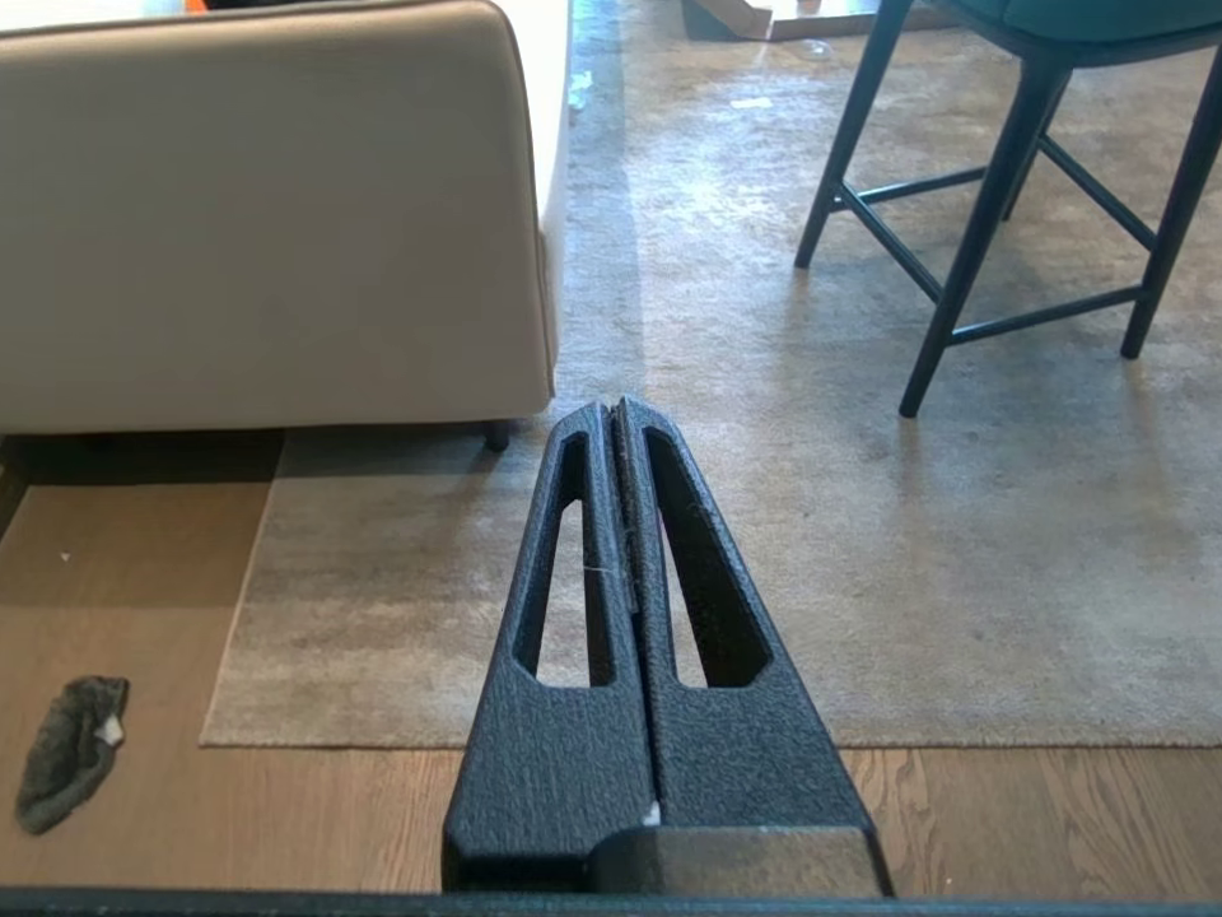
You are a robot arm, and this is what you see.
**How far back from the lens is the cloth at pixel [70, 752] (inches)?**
39.0

